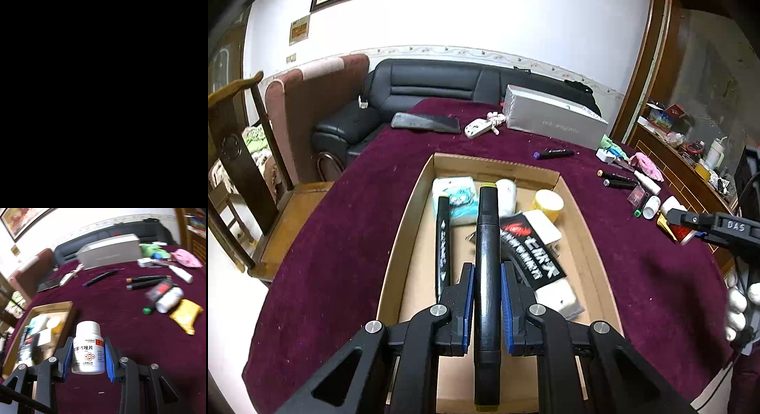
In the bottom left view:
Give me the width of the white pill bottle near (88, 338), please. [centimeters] 3.0 cm
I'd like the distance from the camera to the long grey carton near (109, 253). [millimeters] 369 mm
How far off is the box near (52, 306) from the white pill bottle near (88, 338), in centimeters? 26.3 cm
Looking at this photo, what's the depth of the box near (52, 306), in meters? 0.330 m
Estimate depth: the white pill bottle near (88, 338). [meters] 0.100 m
